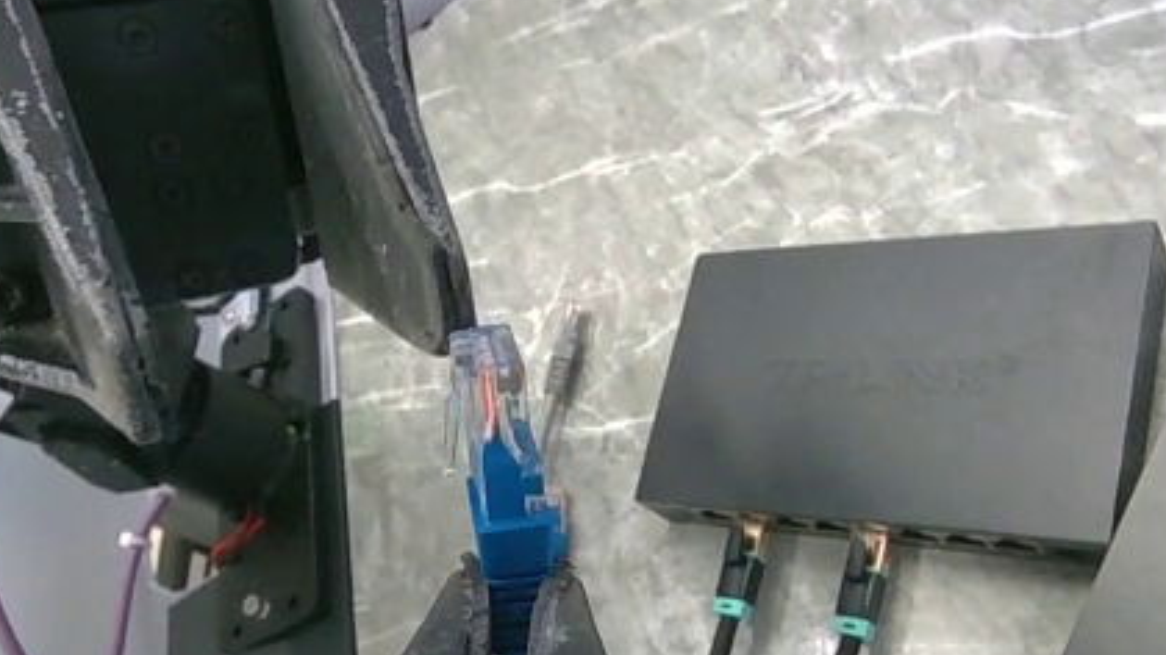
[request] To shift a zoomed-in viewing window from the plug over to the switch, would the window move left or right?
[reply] right
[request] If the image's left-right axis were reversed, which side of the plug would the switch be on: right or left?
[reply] left
